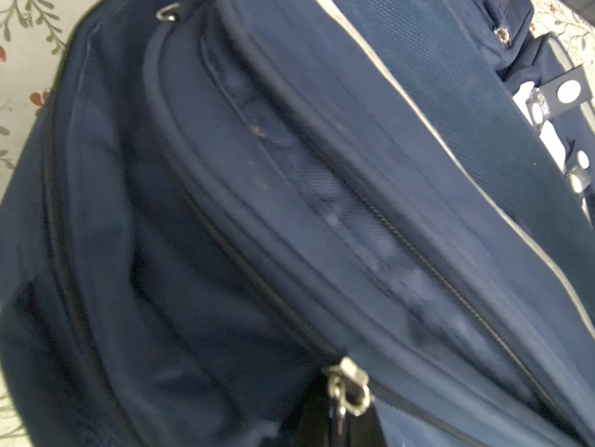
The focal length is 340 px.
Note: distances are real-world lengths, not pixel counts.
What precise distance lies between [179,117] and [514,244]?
115 mm

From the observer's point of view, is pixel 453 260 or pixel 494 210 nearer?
pixel 453 260

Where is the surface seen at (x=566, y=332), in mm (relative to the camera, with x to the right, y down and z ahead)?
(96, 36, 112)

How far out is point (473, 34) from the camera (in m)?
0.209

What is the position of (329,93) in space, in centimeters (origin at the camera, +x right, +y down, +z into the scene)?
(0.9, -3.4, 9.3)

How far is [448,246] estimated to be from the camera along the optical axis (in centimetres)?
9.0

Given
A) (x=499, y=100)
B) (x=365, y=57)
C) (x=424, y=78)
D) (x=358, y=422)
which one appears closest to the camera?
(x=358, y=422)

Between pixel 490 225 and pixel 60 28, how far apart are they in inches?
9.31

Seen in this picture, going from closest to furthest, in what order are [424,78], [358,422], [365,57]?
[358,422] < [365,57] < [424,78]

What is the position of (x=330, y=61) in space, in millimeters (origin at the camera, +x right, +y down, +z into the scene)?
(10, -46, 99)

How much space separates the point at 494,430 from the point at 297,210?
76mm

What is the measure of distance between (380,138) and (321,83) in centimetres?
2.2

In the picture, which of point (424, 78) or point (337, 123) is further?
point (424, 78)

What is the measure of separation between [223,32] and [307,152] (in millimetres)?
40

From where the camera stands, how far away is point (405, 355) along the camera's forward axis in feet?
0.268

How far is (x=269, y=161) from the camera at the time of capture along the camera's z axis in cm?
8.8

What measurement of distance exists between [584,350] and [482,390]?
0.212 ft

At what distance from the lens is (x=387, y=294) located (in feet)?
0.295

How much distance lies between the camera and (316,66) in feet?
0.313

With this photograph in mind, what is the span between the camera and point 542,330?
0.320 ft

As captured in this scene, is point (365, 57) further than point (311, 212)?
Yes

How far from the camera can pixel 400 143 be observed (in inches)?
3.92

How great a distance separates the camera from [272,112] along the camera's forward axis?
91 millimetres
